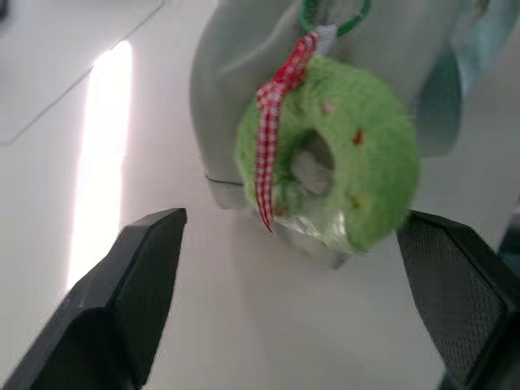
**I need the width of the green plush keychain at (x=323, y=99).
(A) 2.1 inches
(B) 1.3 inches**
(A) 2.1 inches

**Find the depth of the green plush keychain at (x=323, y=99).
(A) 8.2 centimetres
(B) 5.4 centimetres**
(A) 8.2 centimetres

